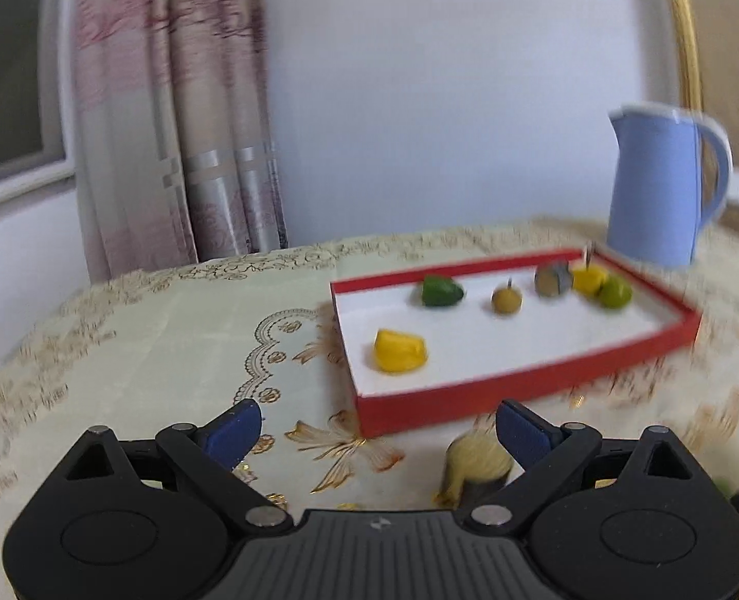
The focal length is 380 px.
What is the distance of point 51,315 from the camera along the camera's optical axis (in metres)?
0.466

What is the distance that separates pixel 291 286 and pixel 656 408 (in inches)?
15.80

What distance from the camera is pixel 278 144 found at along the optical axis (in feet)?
4.018

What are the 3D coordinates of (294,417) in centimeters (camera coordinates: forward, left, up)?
(25.7, 5.3, -8.2)

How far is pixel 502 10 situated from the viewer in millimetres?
837

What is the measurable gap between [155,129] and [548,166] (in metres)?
1.060

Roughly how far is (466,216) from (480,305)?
0.864 meters

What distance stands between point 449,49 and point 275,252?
2.788 ft

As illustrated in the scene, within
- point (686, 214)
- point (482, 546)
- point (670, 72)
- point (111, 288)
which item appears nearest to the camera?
point (482, 546)

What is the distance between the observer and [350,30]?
3.303 ft

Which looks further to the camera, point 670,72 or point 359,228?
point 359,228

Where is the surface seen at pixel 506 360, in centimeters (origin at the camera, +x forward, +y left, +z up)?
(29.2, -10.9, -4.8)

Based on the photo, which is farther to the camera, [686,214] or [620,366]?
[686,214]

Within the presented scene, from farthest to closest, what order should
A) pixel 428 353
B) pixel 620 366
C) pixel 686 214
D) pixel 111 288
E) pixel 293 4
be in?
pixel 293 4, pixel 111 288, pixel 686 214, pixel 428 353, pixel 620 366

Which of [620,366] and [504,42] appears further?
[504,42]

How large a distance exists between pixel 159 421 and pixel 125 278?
43.3cm

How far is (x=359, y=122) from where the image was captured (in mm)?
1134

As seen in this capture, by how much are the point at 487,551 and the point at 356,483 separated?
16.8 centimetres

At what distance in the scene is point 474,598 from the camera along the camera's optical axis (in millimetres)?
40

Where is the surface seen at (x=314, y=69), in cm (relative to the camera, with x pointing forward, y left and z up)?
(108.9, 18.4, 75.5)

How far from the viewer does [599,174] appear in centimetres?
96.8

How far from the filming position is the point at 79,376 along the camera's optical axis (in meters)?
0.312

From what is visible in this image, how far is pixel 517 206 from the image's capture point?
1107 mm
